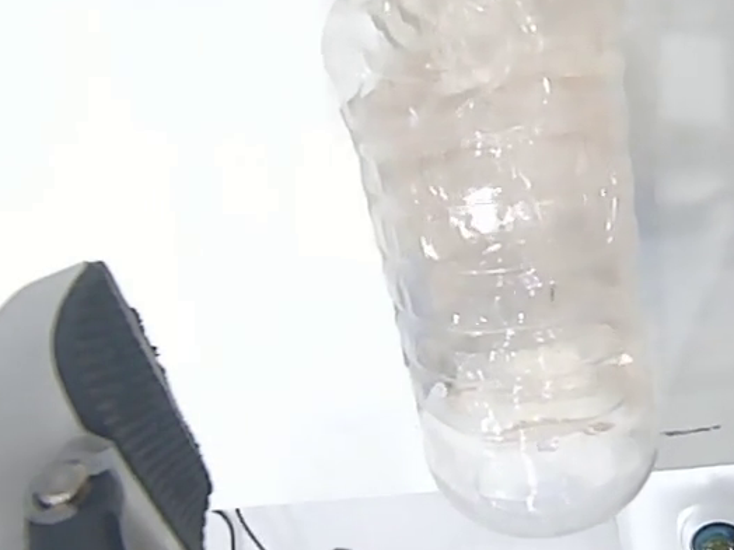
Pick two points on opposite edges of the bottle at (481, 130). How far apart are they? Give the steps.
True size ≈ 6.1 cm
Edge pixels: (354, 141), (625, 119)
Apparent size = √((625 − 354)² + (141 − 119)²) = 272 px
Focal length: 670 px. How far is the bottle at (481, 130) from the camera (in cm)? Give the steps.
Distance from the camera = focal length × true size / apparent size = 670 × 6.1 / 272 = 15.0 cm
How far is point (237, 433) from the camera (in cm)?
25.6
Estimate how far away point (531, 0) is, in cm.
13.5
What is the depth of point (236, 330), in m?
0.234
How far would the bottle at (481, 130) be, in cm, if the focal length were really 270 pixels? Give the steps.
Distance from the camera = focal length × true size / apparent size = 270 × 6.1 / 272 = 6.1 cm
